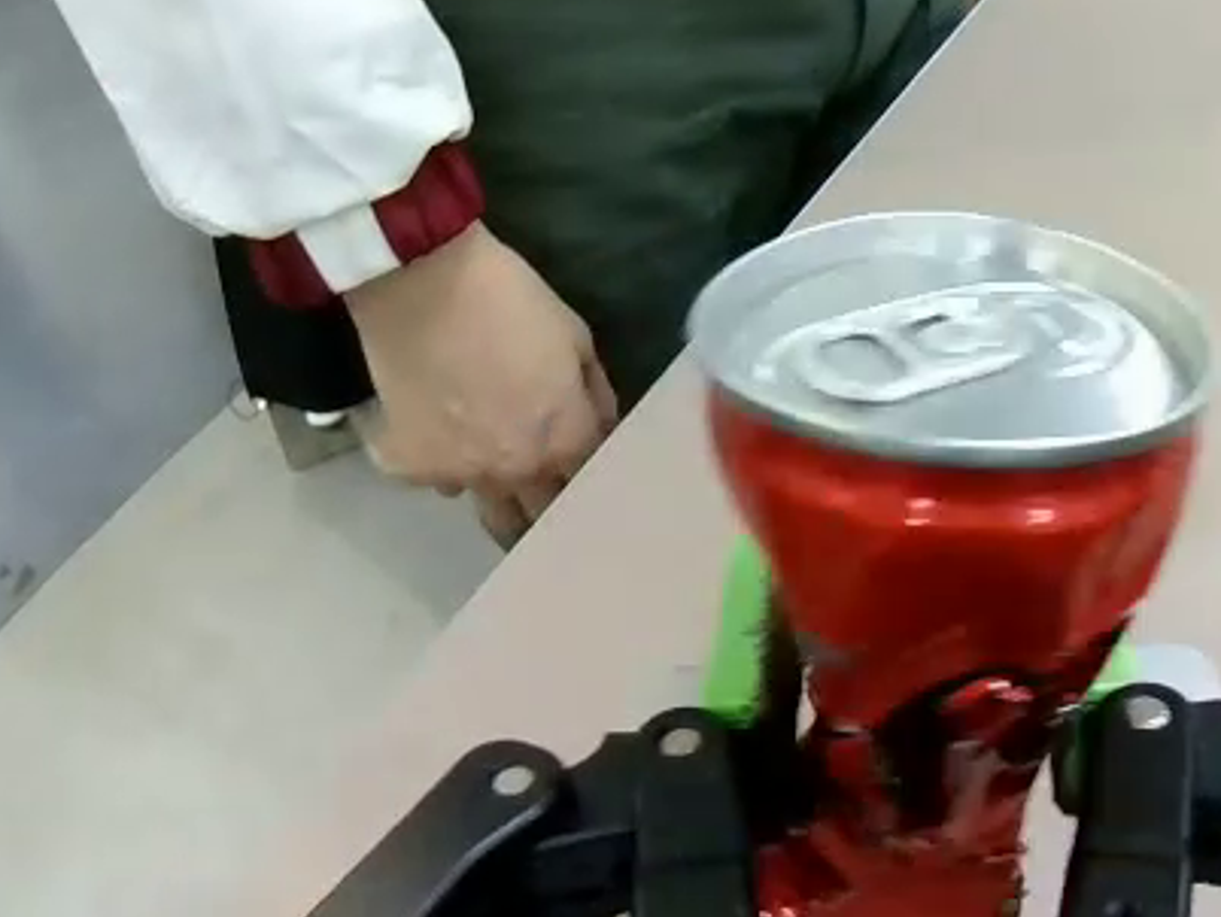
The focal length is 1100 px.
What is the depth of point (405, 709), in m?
0.207
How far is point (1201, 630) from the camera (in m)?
0.217
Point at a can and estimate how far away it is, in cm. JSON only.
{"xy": [955, 399], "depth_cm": 9.7}
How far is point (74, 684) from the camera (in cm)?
110.4
